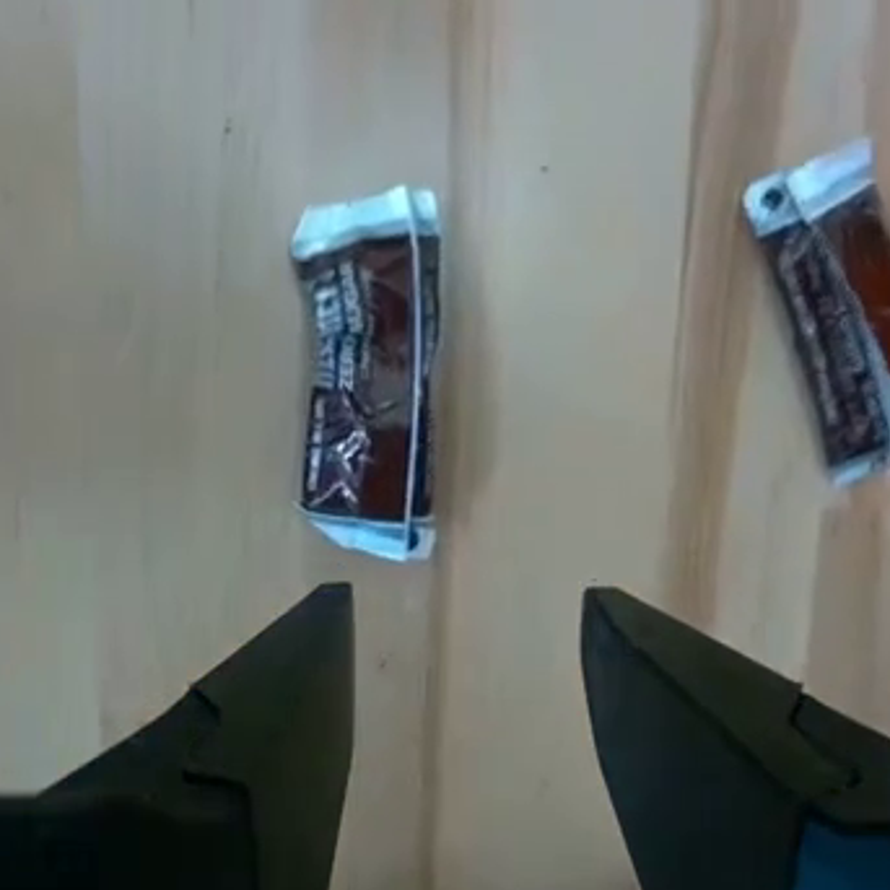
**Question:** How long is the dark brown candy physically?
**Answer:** 7 cm

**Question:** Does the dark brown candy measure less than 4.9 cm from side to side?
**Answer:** yes

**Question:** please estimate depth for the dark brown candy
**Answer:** 17 cm

